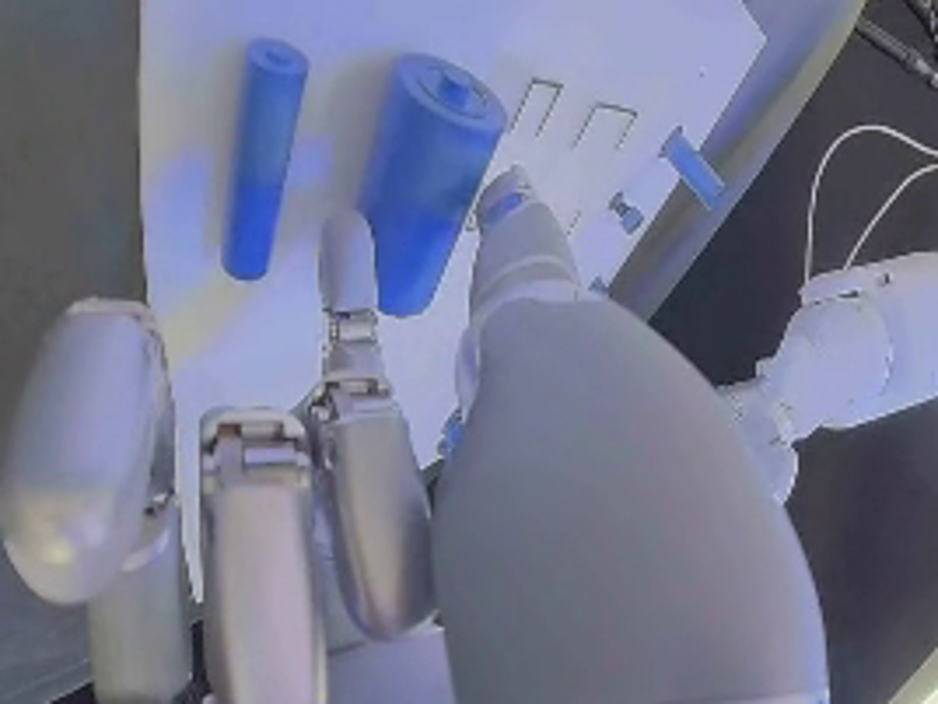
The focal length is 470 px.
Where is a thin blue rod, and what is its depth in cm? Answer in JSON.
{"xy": [264, 155], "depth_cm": 9.7}
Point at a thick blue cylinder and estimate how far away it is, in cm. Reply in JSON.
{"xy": [432, 180], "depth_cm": 11.8}
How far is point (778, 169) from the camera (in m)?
0.614
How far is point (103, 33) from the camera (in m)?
0.072
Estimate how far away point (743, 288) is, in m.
0.706
